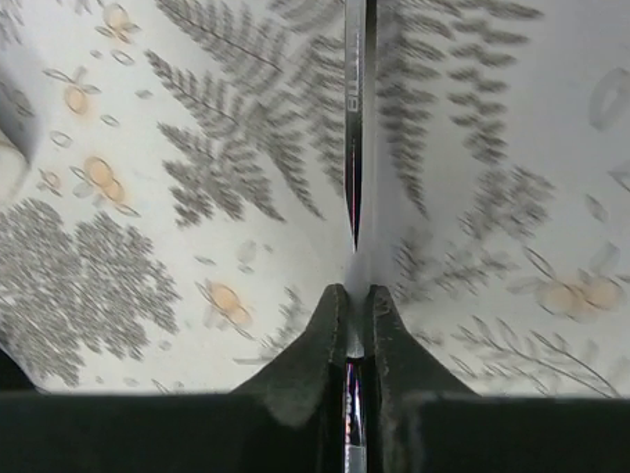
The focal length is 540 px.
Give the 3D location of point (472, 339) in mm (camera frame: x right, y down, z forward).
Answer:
(43, 28, 146)

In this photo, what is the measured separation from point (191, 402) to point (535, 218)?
110 mm

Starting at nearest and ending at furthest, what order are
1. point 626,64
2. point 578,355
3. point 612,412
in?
point 612,412
point 626,64
point 578,355

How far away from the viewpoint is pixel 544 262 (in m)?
0.128

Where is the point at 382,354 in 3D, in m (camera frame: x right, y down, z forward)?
(0.012, 0.021, 0.095)

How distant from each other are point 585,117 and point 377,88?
0.048 metres

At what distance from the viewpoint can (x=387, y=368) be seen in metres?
0.089

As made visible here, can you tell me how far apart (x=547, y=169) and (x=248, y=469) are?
4.25 inches

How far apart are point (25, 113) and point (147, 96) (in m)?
0.057

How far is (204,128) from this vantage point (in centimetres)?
16.1

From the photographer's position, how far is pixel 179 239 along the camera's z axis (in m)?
0.183

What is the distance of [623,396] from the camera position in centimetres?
13.2

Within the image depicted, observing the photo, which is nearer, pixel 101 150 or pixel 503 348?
pixel 503 348

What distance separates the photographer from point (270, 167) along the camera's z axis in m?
0.155

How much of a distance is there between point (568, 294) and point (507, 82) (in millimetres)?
54

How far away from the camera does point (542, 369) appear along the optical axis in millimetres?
140

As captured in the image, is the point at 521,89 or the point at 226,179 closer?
the point at 521,89

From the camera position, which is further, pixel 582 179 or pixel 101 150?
pixel 101 150

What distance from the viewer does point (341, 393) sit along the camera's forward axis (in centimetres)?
8.5

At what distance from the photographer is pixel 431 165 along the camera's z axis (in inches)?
5.22

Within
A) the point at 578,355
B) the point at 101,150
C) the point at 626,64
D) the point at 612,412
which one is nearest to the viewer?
the point at 612,412

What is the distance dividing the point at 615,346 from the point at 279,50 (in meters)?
0.113

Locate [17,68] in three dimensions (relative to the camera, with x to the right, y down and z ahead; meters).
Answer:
(-0.099, -0.056, 0.187)
